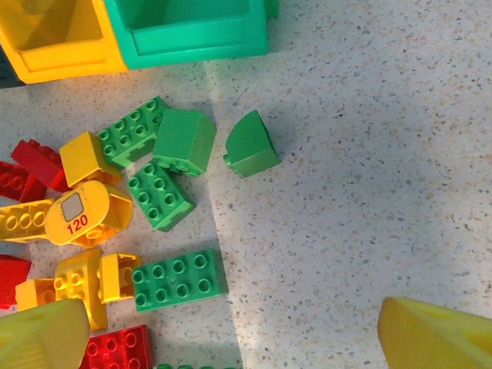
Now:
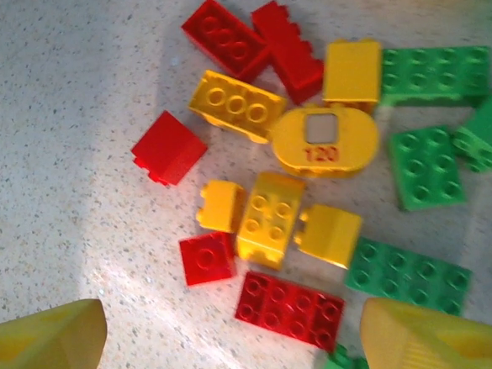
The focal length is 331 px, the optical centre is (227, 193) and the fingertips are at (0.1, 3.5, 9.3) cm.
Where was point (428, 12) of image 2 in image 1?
[132, 91]
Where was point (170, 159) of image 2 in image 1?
out of view
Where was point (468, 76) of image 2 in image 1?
[152, 120]
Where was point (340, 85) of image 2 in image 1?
[74, 171]
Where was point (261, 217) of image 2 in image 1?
[66, 293]
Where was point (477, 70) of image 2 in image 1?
[154, 113]
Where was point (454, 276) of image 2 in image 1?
[195, 259]
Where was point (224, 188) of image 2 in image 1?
[27, 287]
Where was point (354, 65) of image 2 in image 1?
[78, 154]
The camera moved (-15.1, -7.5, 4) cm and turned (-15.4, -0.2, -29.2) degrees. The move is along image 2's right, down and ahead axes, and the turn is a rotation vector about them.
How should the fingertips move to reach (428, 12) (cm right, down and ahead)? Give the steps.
Match in image 1: (132, 91)
Lens distortion: small
Without the rotation = (132, 91) rotated by (15.4, 0.2, 29.2) degrees = (215, -55)
Parallax in x = 215 - 428 = -213 px
Pixels from centre = 215 - 227 = -12 px
Depth = (focal length * move right - pixels from centre * move ahead) / parallax = (331 * (-15.1) - (-12) * 4) / (-213) = (-4998.1 - (-48)) / (-213) = -4950.1 / (-213) = 23.2 cm
Right of the camera ≈ 14.3 cm
Down from the camera ≈ -12.9 cm
From the fingertips = (right, down, depth) - fingertips = (14.3, -12.9, 23.2) - (0.1, 3.5, 9.3) = (14.2, -16.4, 13.9) cm
Would the fingertips close on that exact spot? no
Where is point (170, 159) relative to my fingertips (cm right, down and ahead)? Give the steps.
Match in image 1: out of view, so can't triangulate
Depth by eye ≈ 22.3 cm
Right of the camera = (x - centre x) * depth / focal length = (170 - 227) * 22.3 / 331 = -3.8 cm
Down from the camera = (y - centre y) * depth / focal length = (159 - 193) * 22.3 / 331 = -2.3 cm
From the fingertips = (right, down, depth) - fingertips = (-3.8, -2.3, 22.3) - (0.1, 3.5, 9.3) = (-3.9, -5.8, 13.0) cm
Would the fingertips close on that exact spot? no
